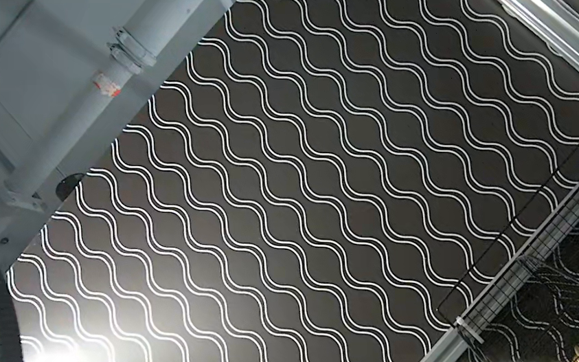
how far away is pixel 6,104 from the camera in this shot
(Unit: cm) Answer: 271.2 centimetres
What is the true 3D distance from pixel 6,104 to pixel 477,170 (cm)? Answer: 270.0 centimetres
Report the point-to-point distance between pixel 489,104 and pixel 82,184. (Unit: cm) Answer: 59.4 centimetres
